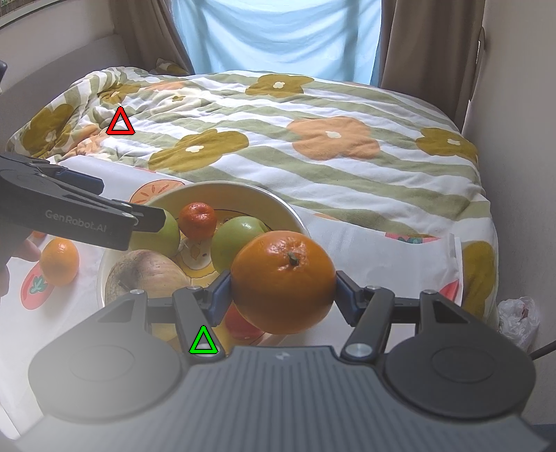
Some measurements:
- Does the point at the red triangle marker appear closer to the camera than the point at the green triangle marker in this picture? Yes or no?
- no
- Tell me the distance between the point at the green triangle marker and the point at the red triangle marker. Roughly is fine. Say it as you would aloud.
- forty-eight inches
